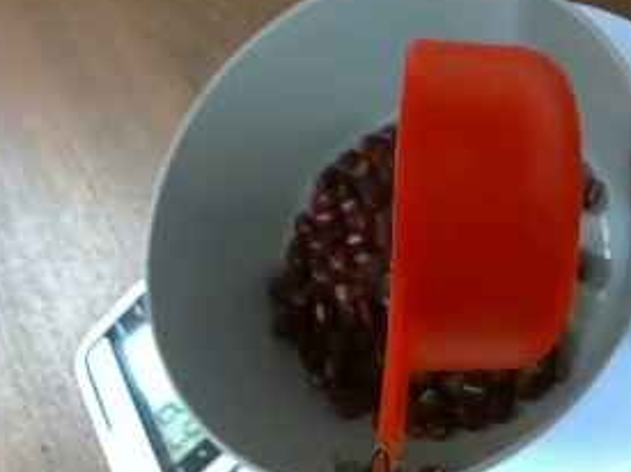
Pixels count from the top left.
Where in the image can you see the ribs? I don't see the ribs anywhere in the frame.
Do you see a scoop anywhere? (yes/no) Yes
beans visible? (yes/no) Yes
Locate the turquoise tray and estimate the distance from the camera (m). I don't see a turquoise tray.
